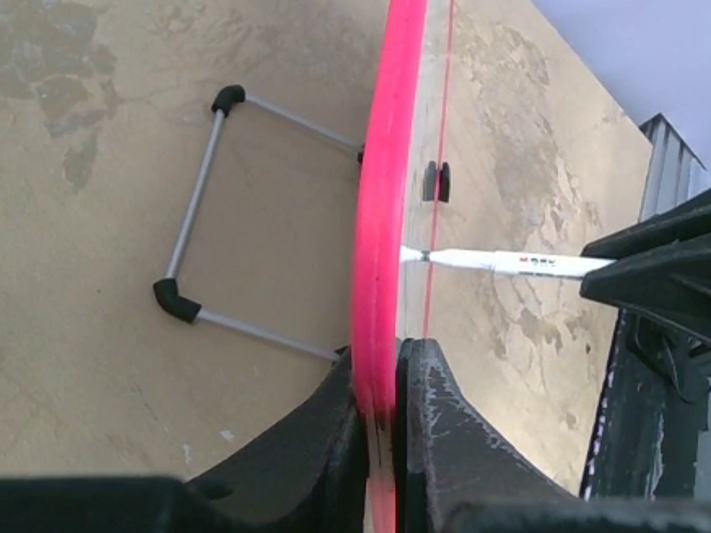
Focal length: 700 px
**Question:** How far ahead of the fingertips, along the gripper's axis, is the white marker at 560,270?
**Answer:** 10.8 centimetres more.

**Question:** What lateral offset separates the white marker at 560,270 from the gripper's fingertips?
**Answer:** Approximately 6.1 centimetres right.

